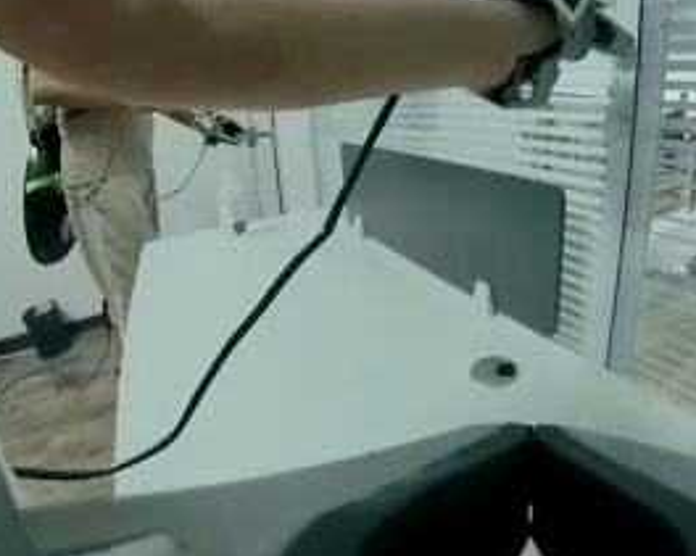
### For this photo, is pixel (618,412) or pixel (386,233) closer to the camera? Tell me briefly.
Should be pixel (618,412).

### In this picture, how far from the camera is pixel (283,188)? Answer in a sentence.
Its depth is about 261.4 cm.

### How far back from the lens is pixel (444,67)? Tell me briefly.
Approximately 25.6 cm.

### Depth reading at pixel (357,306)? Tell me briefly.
79.0 cm, roughly.

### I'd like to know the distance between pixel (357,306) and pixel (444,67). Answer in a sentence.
I get 57.2 cm.

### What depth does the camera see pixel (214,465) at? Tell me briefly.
About 50.3 cm.

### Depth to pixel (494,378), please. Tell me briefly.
Maybe 52.9 cm.

